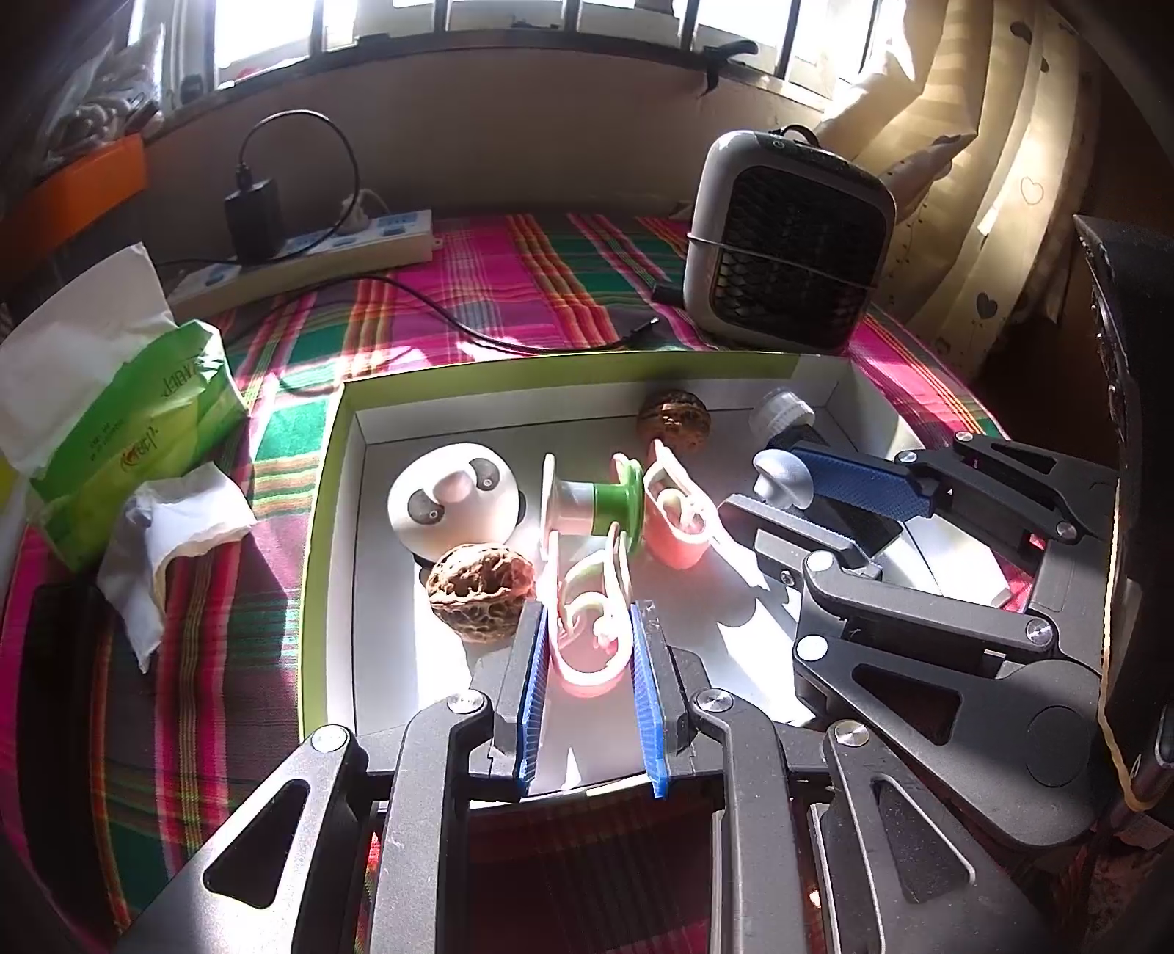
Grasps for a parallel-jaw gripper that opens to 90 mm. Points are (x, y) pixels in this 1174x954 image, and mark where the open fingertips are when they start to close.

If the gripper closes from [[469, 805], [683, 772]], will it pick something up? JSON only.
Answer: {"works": true}

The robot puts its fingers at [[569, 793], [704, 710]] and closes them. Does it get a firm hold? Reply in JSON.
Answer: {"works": false, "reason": "finger_hits_object"}

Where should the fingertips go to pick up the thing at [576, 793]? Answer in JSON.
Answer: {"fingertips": [[570, 749], [588, 838]]}

